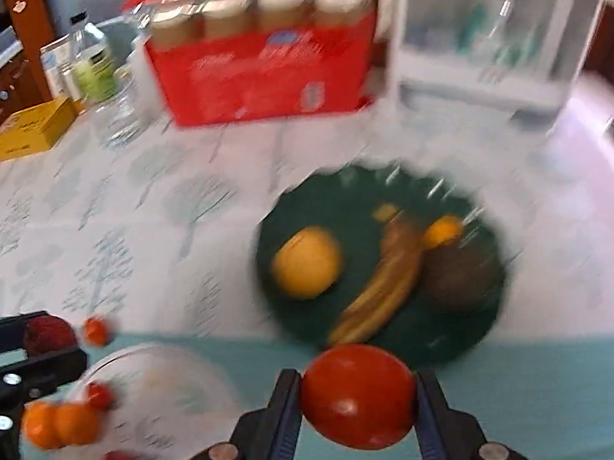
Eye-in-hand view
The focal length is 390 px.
Input: If you cut the photo vertically between the banana and the red package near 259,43, would the red package be on the right-hand piece?
Output: no
Input: To slide the red package until it touches the banana, which way, right or left, must the red package be pushed as seen in the image?
Output: right
Input: Is it a mistake to try to cover the red package with a cloth cut exactly to the outline of the yellow fruit near 308,262?
Output: yes
Input: Sorting the red package and the banana by pixel row counted from the top, smallest first, which ends up first in the list: the red package or the banana?
Output: the red package
